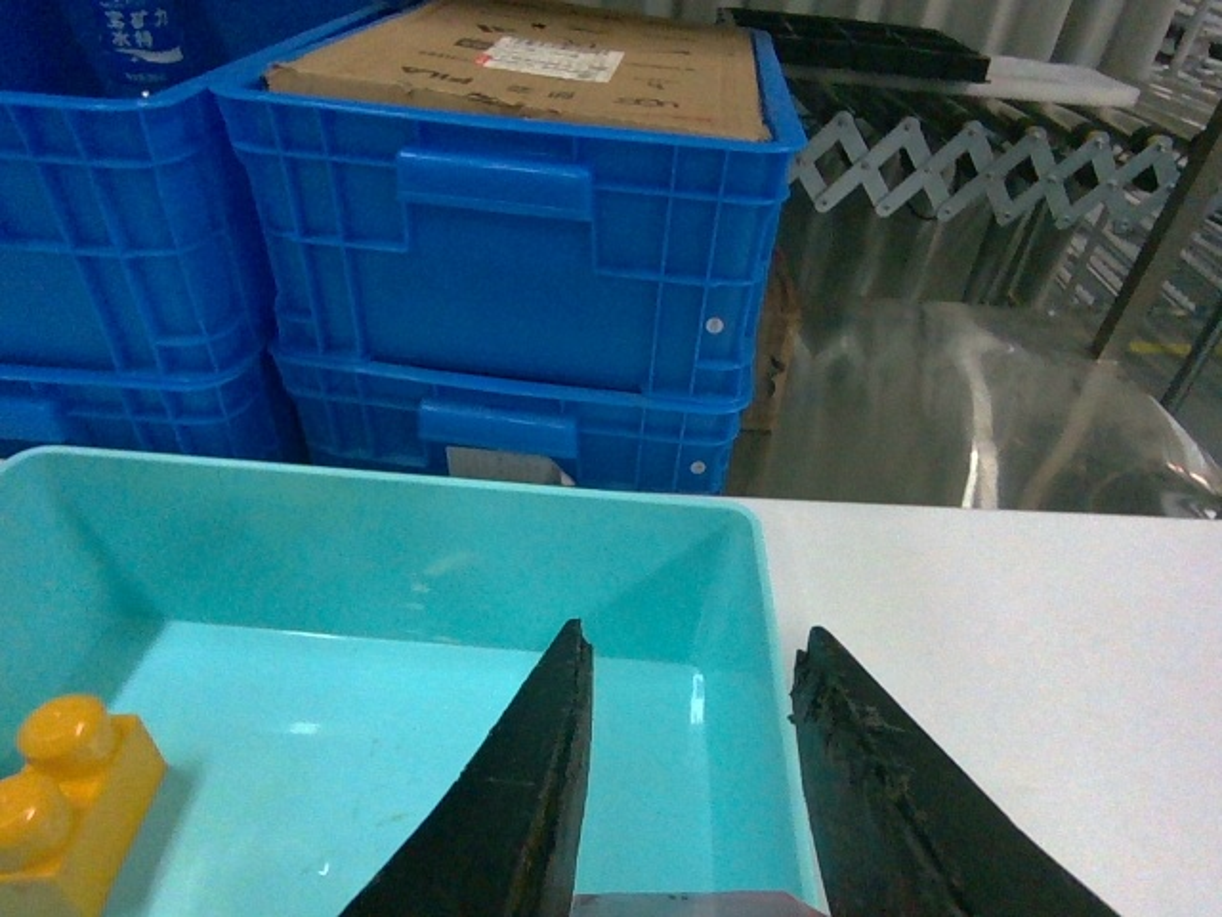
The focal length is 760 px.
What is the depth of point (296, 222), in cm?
43.6
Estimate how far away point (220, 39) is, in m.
0.71
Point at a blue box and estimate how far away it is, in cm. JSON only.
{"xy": [371, 415], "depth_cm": 51.3}
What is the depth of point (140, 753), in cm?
29.9
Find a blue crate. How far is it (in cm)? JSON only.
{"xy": [443, 239], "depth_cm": 43.7}
